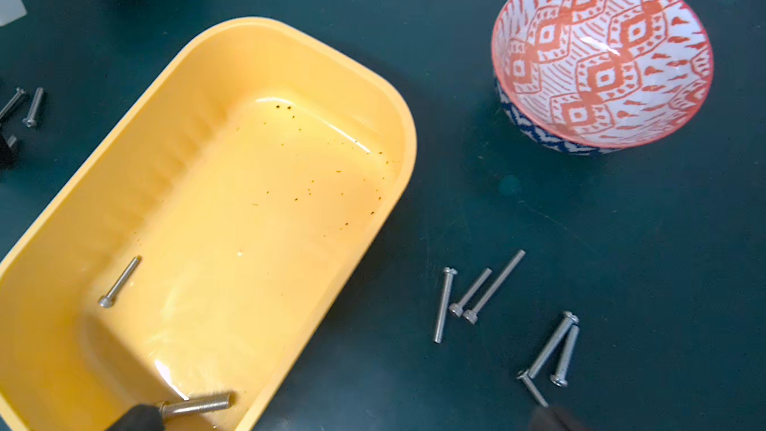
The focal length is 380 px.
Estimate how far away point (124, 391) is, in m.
0.243
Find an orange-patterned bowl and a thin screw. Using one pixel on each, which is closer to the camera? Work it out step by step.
Orange-patterned bowl: pixel (601, 50), depth ~ 26.2 cm
Thin screw: pixel (469, 313), depth ~ 23.7 cm
Compare the depths: 23.7 < 26.2
Answer: thin screw
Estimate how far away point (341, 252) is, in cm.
25.8
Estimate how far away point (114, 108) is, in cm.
32.1
